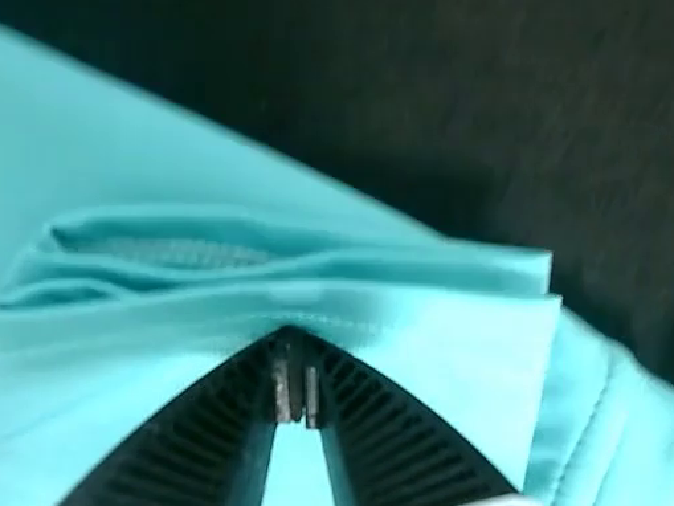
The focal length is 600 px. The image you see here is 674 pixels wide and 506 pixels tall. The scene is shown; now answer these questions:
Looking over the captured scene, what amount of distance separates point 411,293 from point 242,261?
1.55 inches

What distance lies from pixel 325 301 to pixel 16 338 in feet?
0.221

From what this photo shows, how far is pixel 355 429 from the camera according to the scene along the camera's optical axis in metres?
0.099

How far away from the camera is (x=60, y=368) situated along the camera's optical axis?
0.134m

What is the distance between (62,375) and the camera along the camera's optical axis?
13.5cm

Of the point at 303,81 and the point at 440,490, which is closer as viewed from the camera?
the point at 440,490

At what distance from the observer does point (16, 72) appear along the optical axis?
13.3 cm

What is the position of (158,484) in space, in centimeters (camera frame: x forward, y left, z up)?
(8.6, 2.6, -3.3)

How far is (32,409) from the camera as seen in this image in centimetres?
13.6

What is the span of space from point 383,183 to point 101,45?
7.1 cm

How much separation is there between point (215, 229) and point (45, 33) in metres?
0.057

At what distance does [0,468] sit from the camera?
0.137 meters

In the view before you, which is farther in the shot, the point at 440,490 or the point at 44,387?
the point at 44,387

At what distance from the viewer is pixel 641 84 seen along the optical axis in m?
0.142

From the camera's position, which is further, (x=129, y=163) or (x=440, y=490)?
(x=129, y=163)

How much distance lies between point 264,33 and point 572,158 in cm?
7.9

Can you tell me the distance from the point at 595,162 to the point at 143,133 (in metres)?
0.107

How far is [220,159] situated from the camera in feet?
0.453

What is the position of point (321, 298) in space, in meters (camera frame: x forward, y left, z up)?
(0.134, 0.004, -0.010)

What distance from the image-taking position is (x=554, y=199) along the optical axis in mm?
146

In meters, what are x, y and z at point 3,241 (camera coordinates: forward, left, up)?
(0.139, 0.077, 0.003)
